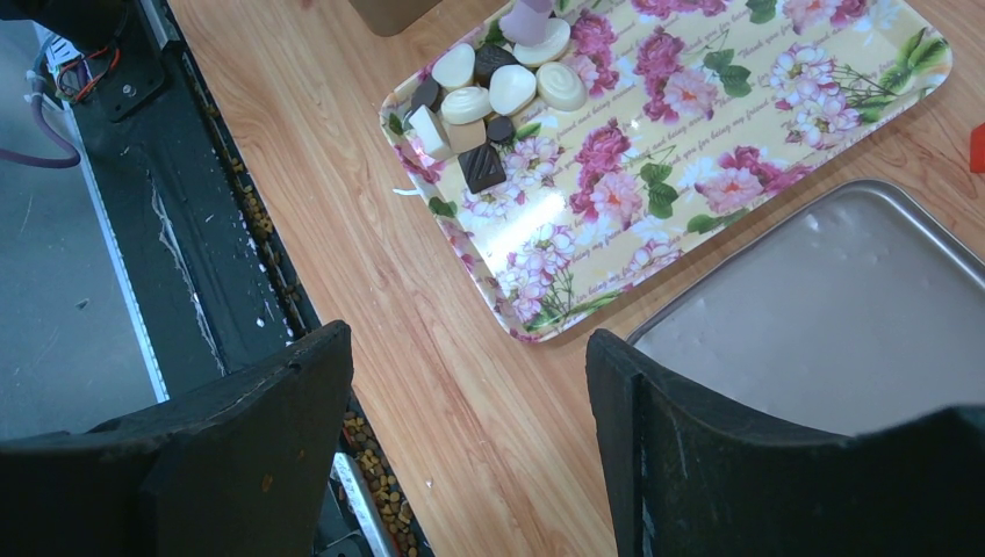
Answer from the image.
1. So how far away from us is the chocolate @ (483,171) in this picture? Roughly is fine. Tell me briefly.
Maybe 33 cm.
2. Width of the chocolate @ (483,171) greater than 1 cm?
Yes
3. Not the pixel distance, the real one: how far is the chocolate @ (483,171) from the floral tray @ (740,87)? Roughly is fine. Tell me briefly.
Looks like 17 cm.
